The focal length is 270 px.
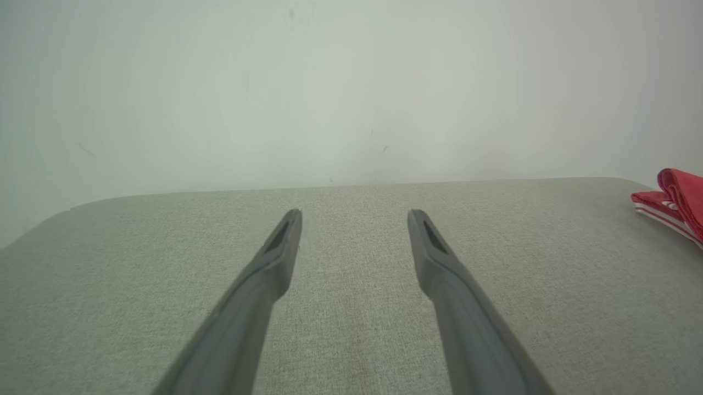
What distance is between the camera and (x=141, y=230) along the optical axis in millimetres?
304

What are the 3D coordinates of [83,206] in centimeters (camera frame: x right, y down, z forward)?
(-38.2, 2.4, 37.0)

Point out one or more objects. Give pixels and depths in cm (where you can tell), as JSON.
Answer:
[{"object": "red garment", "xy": [678, 201]}, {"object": "pale wall", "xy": [329, 82], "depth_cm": 49.7}]

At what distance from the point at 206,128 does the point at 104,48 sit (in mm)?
193

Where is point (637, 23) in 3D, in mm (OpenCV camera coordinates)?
(632, -366, 536)

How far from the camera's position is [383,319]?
207 millimetres

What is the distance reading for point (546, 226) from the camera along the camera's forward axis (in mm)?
325

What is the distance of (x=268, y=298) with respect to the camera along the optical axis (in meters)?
0.077

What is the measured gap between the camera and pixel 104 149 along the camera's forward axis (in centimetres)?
48.6

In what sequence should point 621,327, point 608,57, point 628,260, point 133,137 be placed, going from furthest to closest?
point 608,57 → point 133,137 → point 628,260 → point 621,327

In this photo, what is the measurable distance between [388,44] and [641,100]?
67.9 cm

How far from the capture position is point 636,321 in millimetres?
210

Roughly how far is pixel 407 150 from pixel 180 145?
1.496 feet

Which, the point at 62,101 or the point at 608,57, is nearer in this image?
the point at 62,101

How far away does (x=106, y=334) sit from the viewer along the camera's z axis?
0.192 m

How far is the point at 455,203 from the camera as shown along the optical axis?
36.9 cm

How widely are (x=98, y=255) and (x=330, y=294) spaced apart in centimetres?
24.7

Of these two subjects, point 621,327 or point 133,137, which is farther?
point 133,137
